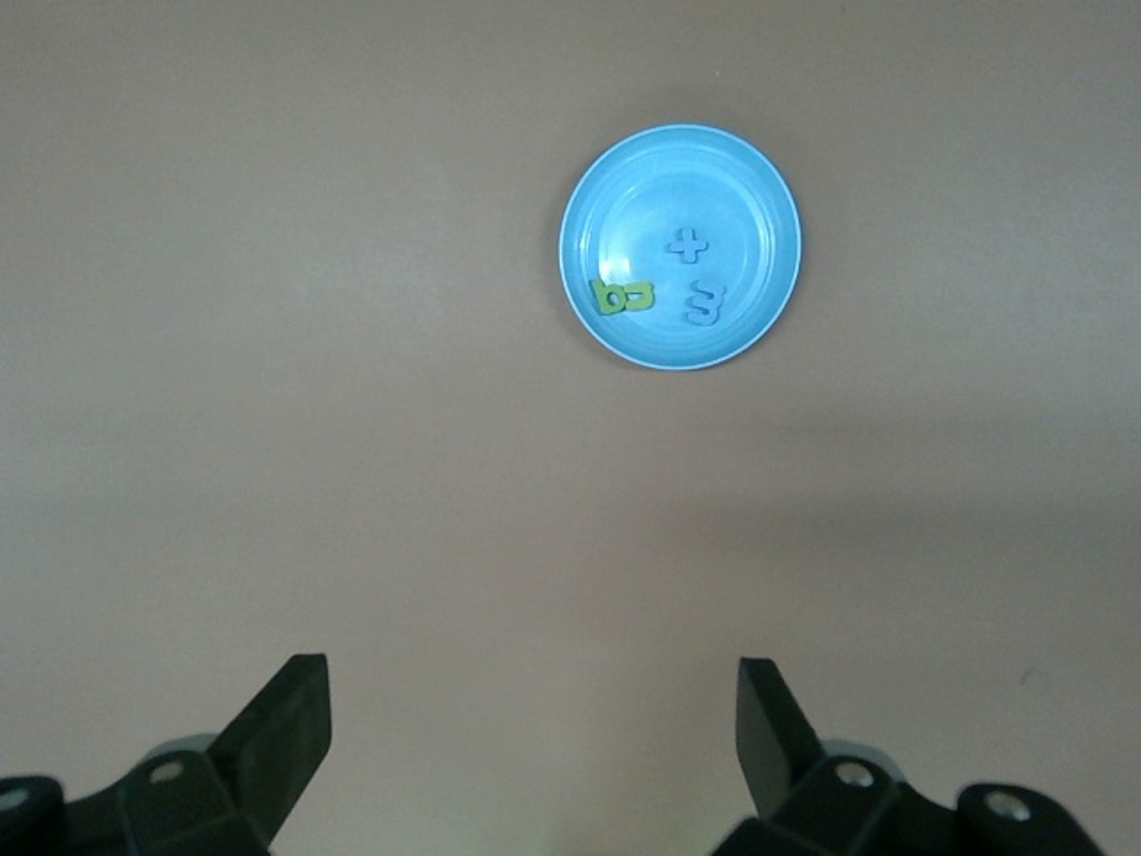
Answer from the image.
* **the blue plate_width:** 19.9 centimeters.
